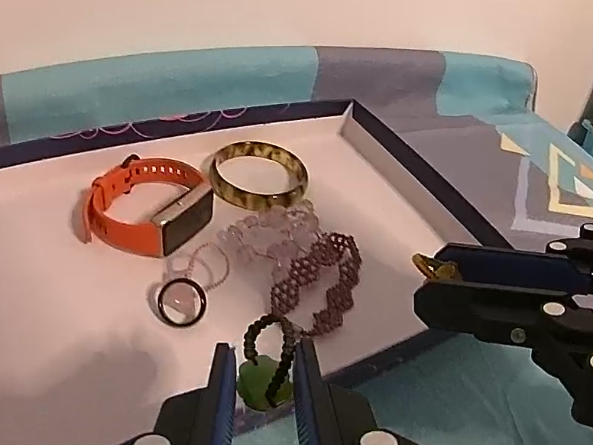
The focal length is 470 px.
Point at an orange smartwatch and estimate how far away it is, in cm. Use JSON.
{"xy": [157, 236], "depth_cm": 22.3}
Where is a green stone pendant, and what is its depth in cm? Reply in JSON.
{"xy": [255, 378], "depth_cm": 12.6}
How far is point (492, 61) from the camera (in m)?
0.499
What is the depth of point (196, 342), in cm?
20.4
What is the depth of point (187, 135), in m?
0.291
